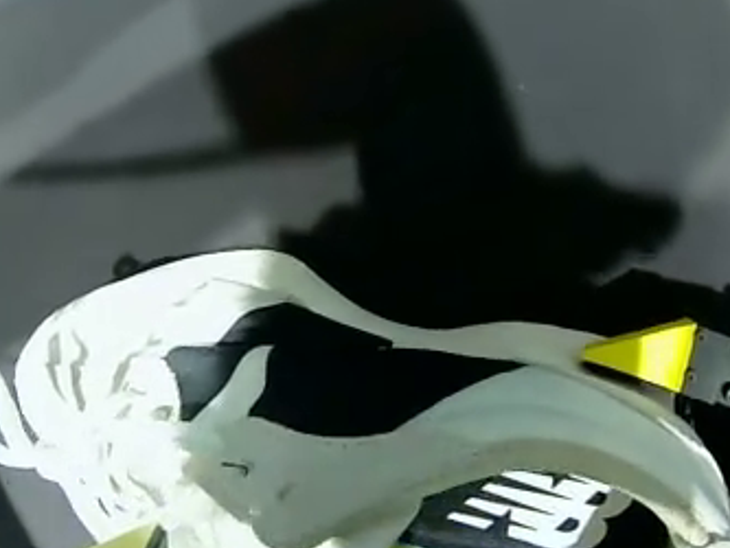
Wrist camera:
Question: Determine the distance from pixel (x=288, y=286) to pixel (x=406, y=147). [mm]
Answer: About 70 millimeters.

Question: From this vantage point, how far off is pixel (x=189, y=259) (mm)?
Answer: About 189 millimeters.

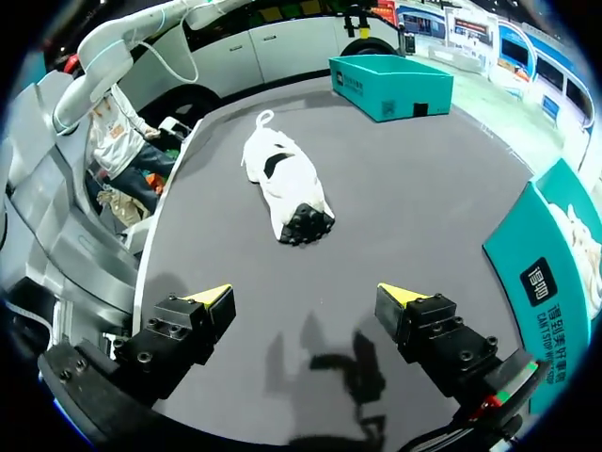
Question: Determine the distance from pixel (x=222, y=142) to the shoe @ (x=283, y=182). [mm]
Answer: About 458 millimeters.

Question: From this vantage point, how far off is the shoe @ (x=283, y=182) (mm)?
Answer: About 243 millimeters.

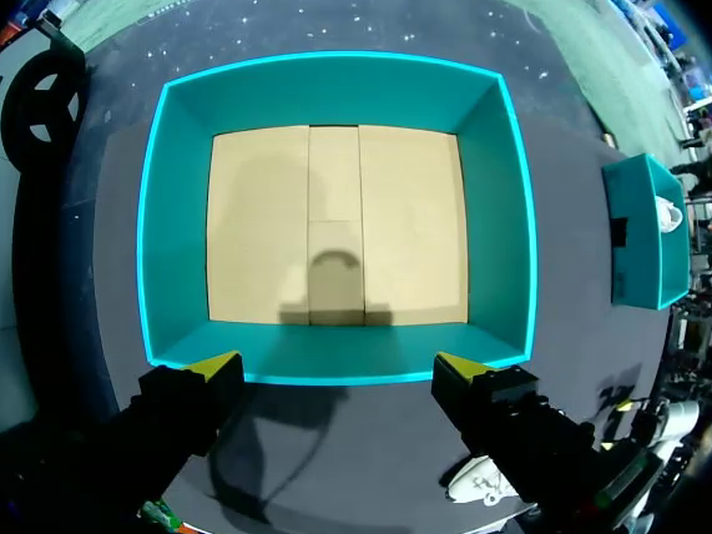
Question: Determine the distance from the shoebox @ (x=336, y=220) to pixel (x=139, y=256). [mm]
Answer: About 232 millimeters.

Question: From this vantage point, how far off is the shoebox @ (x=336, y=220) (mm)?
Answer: About 326 millimeters.

